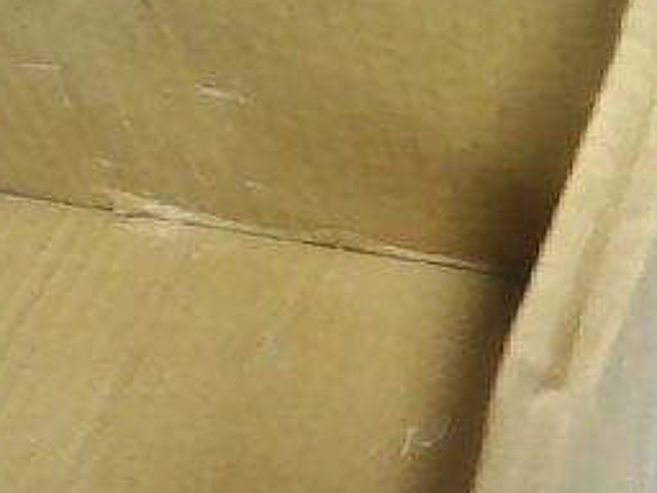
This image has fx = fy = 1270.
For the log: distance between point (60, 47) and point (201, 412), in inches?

4.1 inches or so.

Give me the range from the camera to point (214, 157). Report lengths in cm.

I'd estimate 34.3 centimetres.

